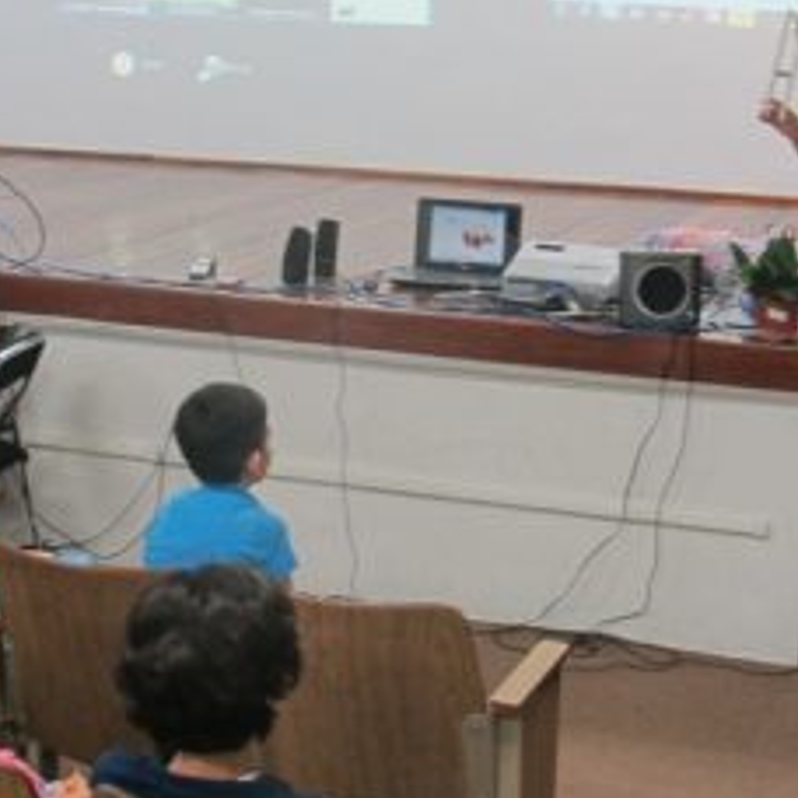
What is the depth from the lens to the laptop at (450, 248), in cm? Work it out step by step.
Opposite edges: (395, 284), (522, 206)
True size across the view ≈ 41.5 cm
Apparent size = √((522 − 395)² + (284 − 206)²) = 149 px
Focal length ≈ 1870 px
Depth = focal length × true size / apparent size = 1870 × 41.5 / 149 = 520.8 cm
